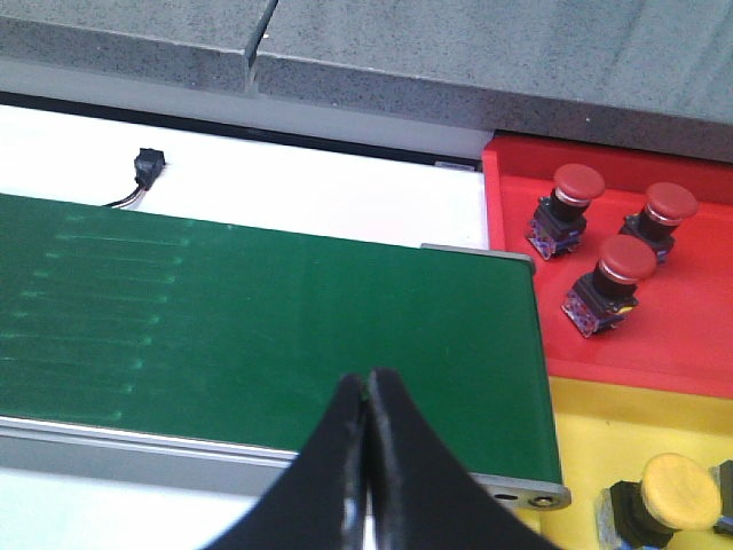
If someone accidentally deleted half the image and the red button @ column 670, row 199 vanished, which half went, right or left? right
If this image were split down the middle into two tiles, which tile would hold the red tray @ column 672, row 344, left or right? right
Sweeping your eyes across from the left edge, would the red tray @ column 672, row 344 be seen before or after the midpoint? after
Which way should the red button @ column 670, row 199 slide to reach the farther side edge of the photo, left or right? left
